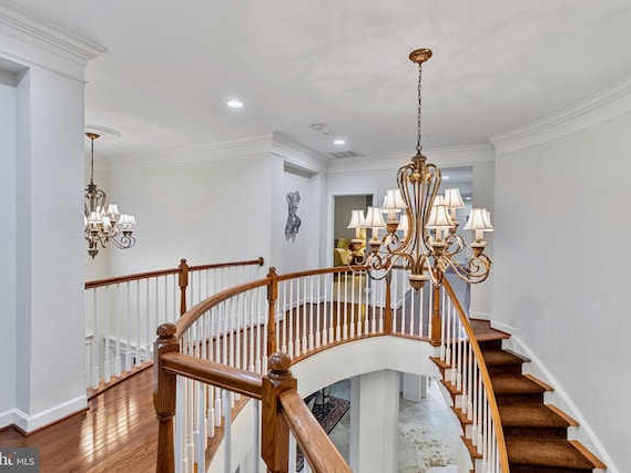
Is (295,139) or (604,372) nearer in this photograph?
(604,372)

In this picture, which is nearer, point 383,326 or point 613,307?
point 613,307

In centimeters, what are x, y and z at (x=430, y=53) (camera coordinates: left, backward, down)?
(-85, -240, -135)

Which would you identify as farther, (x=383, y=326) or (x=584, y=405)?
(x=383, y=326)

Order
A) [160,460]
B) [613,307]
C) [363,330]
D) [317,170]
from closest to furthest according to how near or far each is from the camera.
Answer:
[160,460]
[613,307]
[363,330]
[317,170]

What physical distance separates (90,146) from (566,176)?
6.73 meters

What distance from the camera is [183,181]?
18.1 ft

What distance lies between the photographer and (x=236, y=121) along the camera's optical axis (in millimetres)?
4002

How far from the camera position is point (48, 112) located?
2.17m

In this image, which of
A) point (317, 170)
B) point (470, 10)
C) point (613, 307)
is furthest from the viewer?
point (317, 170)

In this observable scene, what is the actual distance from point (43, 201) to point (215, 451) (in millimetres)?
1941

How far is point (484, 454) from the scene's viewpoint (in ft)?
10.3

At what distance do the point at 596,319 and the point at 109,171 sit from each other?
25.2 ft

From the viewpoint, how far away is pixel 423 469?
577 cm

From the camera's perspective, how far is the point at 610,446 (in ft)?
9.66

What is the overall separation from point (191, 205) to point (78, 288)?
10.6ft

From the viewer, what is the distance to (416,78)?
2.81m

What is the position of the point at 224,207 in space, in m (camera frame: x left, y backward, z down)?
(1.42, -5.10, -0.45)

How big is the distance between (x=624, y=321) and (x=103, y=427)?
4.16 metres

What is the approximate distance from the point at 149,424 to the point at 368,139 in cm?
416

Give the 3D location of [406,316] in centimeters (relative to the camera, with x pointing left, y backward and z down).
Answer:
(-154, -552, 135)

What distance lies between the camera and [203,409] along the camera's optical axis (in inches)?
50.0

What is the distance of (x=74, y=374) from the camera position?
231 cm
